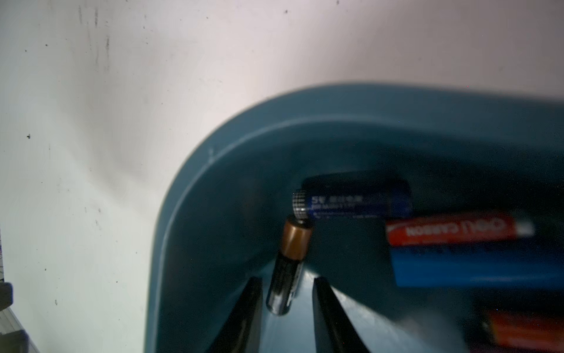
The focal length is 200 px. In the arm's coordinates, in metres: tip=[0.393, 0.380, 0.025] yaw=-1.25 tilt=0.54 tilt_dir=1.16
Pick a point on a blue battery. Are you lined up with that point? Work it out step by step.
Blue battery: at (384, 200)
Where the gripper would land: (286, 285)
Gap right in the image: about 0.041 m
Gap up in the image: about 0.044 m
Image right, in the arm's axes = (cos(yaw), sin(yaw)) = (cos(-1.25), sin(-1.25)) = (0.315, -0.949)
Image up, in the arm's axes = (-sin(yaw), cos(yaw)) = (0.949, 0.315)
Move = gap right * image right + gap up * image up = 0.041 * (0.315, -0.949) + 0.044 * (0.949, 0.315) = (0.055, -0.025) m
Goal = tip + move = (0.393, 0.380) + (0.055, -0.025) = (0.448, 0.355) m
Distance to move = sqrt(0.055^2 + (-0.025)^2) = 0.060 m
Lined up (within 0.02 m)? 0.060 >= 0.02, so no
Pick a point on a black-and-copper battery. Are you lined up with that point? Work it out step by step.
Black-and-copper battery: at (298, 228)
Where the gripper would land: (286, 285)
Gap right in the image: about 0.006 m
Gap up in the image: about 0.028 m
Image right, in the arm's axes = (cos(yaw), sin(yaw)) = (cos(-1.25), sin(-1.25)) = (0.315, -0.949)
Image up, in the arm's axes = (-sin(yaw), cos(yaw)) = (0.949, 0.315)
Move = gap right * image right + gap up * image up = 0.006 * (0.315, -0.949) + 0.028 * (0.949, 0.315) = (0.028, 0.003) m
Goal = tip + move = (0.393, 0.380) + (0.028, 0.003) = (0.421, 0.383) m
Distance to move = sqrt(0.028^2 + 0.003^2) = 0.028 m
Lined up (within 0.02 m)? 0.028 >= 0.02, so no
